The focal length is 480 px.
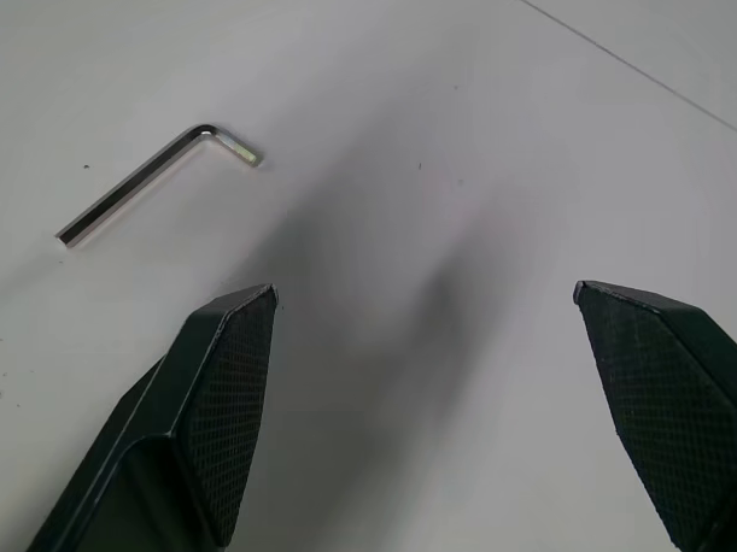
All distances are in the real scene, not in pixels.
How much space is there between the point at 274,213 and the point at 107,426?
0.390ft

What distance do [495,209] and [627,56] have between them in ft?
0.490

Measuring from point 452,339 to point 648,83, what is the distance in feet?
0.654

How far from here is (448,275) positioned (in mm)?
177

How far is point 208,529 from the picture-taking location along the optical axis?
6.5cm

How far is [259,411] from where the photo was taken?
3.40 inches

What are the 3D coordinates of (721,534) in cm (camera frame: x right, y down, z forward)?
(4.7, 3.5, 6.4)

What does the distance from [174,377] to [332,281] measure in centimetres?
10.3

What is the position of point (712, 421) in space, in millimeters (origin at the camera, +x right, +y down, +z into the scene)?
(45, 19, 63)

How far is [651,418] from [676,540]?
0.057 feet

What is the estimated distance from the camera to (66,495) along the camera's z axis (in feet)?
0.173

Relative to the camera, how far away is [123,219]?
15.7cm

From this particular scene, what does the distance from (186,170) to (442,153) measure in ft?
0.335

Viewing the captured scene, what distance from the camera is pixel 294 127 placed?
7.40 inches

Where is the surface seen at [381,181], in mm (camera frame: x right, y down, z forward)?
(5, -37, 188)

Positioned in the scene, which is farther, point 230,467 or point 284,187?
point 284,187

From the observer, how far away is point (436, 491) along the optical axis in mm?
140

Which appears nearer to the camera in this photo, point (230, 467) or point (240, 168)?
point (230, 467)

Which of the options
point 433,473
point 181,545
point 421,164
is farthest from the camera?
point 421,164

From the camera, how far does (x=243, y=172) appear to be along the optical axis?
0.175 m

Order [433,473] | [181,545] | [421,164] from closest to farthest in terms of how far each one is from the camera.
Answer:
[181,545], [433,473], [421,164]

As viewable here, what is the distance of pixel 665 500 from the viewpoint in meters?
0.073
